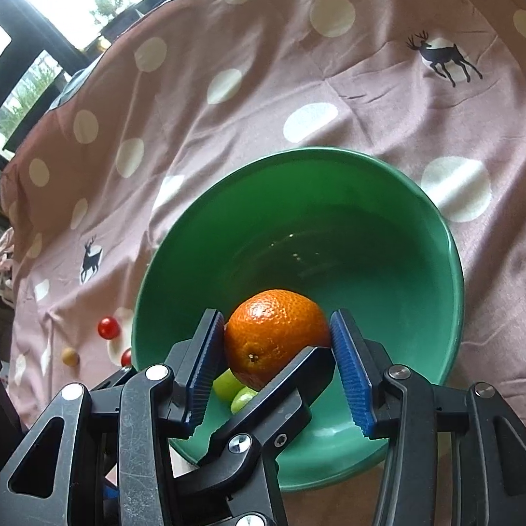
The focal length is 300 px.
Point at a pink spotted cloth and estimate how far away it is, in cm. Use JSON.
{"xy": [205, 58], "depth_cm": 41.9}
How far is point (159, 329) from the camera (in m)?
0.203
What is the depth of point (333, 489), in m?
0.144
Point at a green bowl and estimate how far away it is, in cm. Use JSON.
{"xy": [331, 225], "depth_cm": 23.1}
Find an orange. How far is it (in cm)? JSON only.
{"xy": [274, 323], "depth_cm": 10.8}
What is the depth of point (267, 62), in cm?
39.1
